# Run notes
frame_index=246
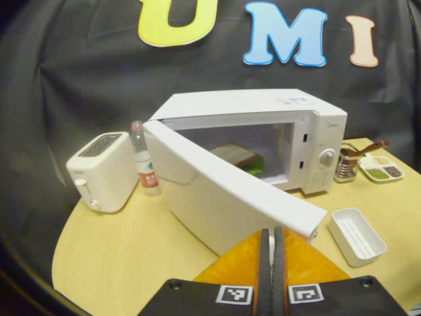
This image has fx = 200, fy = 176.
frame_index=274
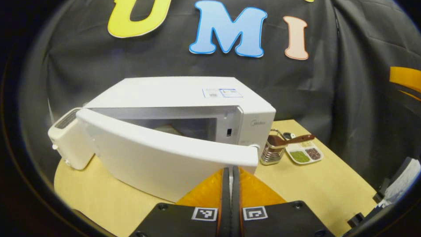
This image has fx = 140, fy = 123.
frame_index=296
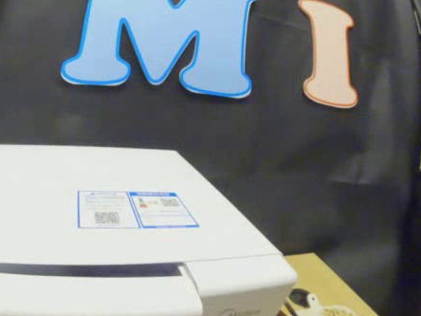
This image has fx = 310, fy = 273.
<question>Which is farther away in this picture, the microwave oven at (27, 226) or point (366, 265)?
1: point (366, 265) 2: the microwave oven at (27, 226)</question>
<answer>1: point (366, 265)</answer>
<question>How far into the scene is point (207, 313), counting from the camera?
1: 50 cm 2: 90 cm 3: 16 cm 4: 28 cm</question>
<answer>3: 16 cm</answer>
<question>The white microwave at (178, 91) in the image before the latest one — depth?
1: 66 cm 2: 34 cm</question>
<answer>2: 34 cm</answer>
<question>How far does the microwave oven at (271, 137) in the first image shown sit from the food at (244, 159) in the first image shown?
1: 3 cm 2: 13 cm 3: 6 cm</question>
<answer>2: 13 cm</answer>
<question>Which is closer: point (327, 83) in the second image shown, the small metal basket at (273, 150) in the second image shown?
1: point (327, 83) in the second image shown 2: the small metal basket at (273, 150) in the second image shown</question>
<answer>2: the small metal basket at (273, 150) in the second image shown</answer>
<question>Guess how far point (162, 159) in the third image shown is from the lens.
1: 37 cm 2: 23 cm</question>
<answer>1: 37 cm</answer>
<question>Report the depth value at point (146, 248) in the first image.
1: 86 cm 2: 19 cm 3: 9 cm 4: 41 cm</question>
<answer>4: 41 cm</answer>
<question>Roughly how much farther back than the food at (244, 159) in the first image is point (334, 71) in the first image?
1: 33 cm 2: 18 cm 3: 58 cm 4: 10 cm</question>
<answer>4: 10 cm</answer>
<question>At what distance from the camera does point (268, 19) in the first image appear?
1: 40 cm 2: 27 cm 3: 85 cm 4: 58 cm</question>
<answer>4: 58 cm</answer>
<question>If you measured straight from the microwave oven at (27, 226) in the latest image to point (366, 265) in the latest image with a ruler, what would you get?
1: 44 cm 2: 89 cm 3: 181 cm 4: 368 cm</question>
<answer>2: 89 cm</answer>
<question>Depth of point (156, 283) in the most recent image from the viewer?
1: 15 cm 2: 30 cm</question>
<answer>1: 15 cm</answer>
